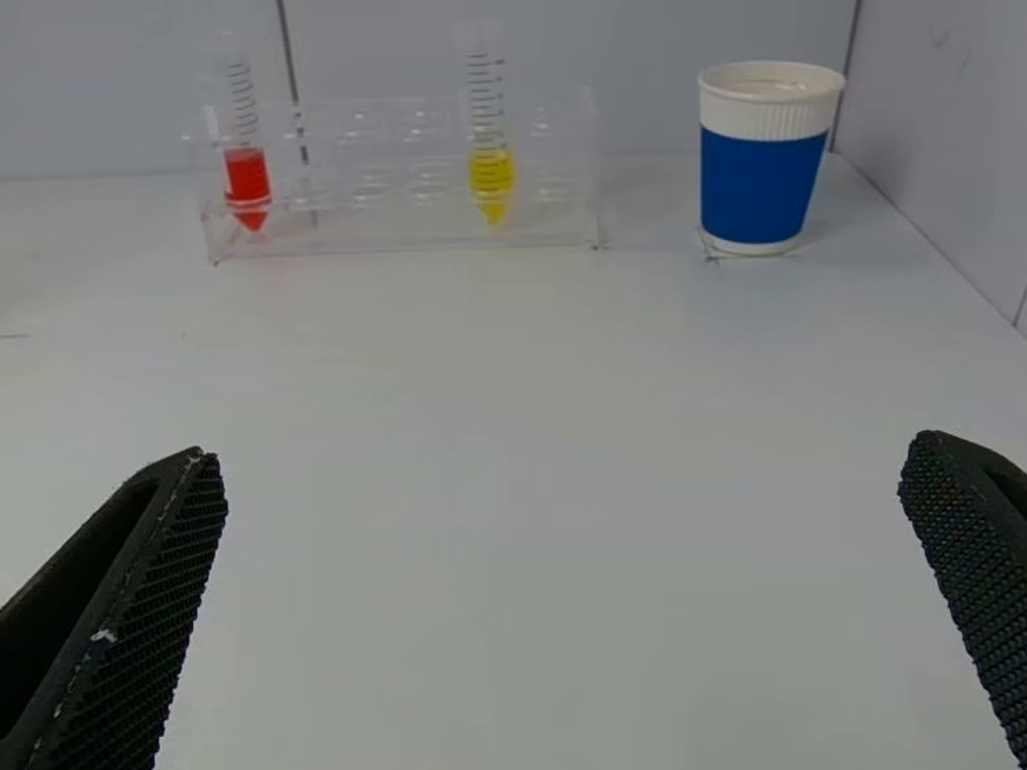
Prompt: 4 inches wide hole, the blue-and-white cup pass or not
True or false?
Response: True

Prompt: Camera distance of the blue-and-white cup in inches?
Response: About 18.0 inches

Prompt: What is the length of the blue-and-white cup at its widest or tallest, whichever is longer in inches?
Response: About 4.4 inches

